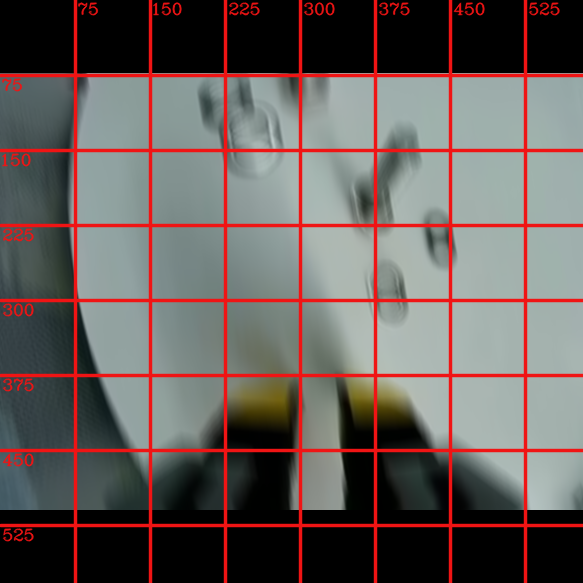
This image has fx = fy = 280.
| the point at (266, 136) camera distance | 140 millimetres |
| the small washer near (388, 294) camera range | 129 millimetres |
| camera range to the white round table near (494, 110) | 140 millimetres |
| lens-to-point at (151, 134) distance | 145 millimetres |
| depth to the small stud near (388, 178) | 94 millimetres |
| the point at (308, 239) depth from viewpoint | 133 millimetres |
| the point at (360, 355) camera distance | 126 millimetres |
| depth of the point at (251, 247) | 134 millimetres |
